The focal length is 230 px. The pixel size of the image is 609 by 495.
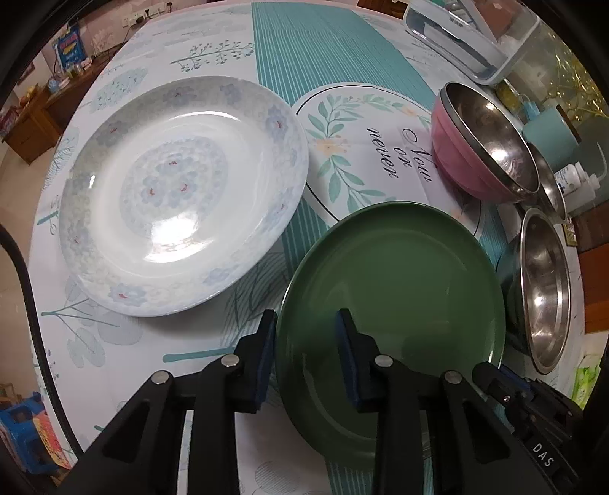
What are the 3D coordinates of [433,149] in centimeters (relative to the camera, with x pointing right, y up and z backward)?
(11.8, 9.8, -17.2)

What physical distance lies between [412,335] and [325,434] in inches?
3.04

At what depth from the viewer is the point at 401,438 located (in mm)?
42

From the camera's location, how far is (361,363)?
76 mm

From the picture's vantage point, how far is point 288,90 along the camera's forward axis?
0.538 feet

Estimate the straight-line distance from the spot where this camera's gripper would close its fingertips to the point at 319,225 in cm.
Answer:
5.5

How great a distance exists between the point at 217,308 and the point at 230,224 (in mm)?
48

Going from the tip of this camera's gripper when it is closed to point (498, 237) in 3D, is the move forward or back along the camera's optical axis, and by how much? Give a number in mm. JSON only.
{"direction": "forward", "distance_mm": 32}

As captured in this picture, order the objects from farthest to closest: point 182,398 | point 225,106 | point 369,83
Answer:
point 369,83, point 225,106, point 182,398

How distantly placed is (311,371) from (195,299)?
2.70 inches

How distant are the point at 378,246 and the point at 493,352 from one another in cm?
12.7

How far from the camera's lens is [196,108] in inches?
5.29

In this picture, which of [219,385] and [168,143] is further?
[168,143]

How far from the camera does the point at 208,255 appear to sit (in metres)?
0.123

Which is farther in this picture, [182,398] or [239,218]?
[239,218]

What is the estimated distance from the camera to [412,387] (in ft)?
0.196

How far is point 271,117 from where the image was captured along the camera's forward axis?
125mm

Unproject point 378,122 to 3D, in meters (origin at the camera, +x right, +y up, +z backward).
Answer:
(0.064, 0.117, -0.169)

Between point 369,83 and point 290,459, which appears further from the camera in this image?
point 369,83

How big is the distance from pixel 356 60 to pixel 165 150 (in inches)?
9.13

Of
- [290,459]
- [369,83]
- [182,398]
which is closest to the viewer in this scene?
[182,398]

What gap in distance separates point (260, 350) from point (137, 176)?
0.468ft

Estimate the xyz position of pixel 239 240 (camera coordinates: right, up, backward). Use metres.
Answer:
(-0.035, 0.010, -0.126)

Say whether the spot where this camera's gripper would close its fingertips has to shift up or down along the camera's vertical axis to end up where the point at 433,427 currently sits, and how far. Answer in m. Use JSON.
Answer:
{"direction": "down", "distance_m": 0.023}

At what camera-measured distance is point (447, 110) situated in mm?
119

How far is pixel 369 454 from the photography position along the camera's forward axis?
0.098m

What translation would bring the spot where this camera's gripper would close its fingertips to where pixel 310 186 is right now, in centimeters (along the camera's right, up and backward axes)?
(0.5, 8.0, -1.2)
